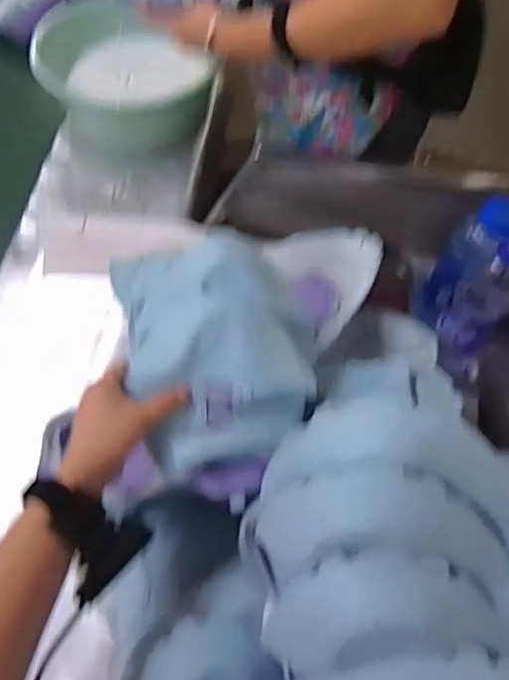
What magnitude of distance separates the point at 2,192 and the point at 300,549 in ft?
3.168

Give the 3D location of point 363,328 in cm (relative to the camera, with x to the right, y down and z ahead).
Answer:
(13.6, -2.0, 71.6)

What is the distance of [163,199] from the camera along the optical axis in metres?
0.864

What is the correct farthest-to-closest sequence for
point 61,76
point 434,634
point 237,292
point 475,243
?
point 61,76 > point 475,243 > point 237,292 > point 434,634

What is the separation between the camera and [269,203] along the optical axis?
2.503ft

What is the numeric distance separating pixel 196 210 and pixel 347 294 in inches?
12.44

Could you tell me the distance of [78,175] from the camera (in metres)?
0.873

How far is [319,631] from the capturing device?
1.214 ft

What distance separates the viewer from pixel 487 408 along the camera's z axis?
0.695 metres

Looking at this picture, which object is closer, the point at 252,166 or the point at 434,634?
the point at 434,634

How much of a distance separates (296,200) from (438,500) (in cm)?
50.7

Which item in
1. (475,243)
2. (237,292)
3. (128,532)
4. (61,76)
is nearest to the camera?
(128,532)

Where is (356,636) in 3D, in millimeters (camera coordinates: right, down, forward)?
(59, 169, 358)

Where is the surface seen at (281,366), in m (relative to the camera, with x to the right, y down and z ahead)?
(0.023, 0.019, 0.507)

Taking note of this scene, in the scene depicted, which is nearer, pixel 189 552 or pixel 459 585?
pixel 459 585

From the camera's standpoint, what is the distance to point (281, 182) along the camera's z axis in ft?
2.455

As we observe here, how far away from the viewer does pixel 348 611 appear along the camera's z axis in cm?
36.0

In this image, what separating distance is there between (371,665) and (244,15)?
23.34 inches

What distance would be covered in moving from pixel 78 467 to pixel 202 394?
0.401 ft

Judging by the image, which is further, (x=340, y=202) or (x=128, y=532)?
(x=340, y=202)

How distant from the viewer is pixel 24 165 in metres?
1.112

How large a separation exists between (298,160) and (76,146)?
39.5 cm

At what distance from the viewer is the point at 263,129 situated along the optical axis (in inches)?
33.11
